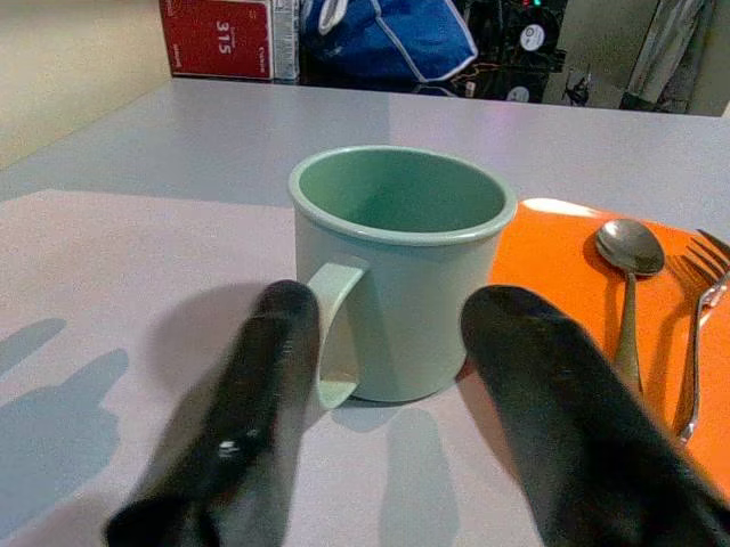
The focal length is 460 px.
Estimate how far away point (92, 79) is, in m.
0.515
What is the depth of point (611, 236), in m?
0.281
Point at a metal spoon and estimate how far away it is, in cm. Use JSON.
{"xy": [627, 244], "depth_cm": 27.6}
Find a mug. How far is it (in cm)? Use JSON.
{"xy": [381, 239], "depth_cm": 13.8}
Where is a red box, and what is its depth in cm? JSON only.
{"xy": [217, 39], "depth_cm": 67.1}
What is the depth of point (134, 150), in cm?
41.1
